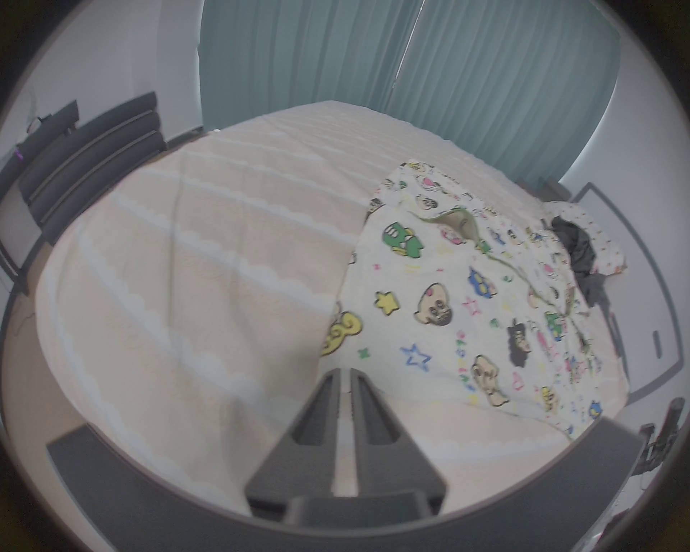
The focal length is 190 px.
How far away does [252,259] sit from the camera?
14.7cm

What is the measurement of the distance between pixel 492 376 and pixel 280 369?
0.17 meters

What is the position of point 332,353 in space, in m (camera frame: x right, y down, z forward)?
(-0.007, 0.052, 0.118)

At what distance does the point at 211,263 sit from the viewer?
0.13 metres

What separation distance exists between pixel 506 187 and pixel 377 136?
67.2 centimetres

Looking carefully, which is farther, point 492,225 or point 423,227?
point 492,225

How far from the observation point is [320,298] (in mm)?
142

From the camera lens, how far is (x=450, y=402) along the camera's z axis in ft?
0.36

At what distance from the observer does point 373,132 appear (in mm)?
503

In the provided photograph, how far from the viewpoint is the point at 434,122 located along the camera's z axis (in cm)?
100.4

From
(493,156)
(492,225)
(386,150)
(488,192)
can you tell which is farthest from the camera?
(493,156)

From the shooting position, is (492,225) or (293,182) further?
(492,225)

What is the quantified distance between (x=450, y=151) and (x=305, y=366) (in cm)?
99.5

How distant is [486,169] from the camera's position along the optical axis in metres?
0.73

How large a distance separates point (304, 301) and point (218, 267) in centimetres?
7.7

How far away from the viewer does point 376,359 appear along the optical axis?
0.399ft

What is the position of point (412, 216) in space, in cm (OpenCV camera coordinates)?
(8.7, -7.6, 22.6)

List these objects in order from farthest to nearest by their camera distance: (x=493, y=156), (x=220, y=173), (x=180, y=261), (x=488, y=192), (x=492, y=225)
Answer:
1. (x=493, y=156)
2. (x=488, y=192)
3. (x=492, y=225)
4. (x=220, y=173)
5. (x=180, y=261)

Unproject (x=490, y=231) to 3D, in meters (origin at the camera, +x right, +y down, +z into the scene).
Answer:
(0.270, -0.082, 0.285)

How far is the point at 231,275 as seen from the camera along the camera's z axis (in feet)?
0.44

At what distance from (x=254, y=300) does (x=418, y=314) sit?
131mm

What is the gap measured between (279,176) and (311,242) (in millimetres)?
136

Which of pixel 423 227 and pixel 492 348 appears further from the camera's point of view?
pixel 423 227
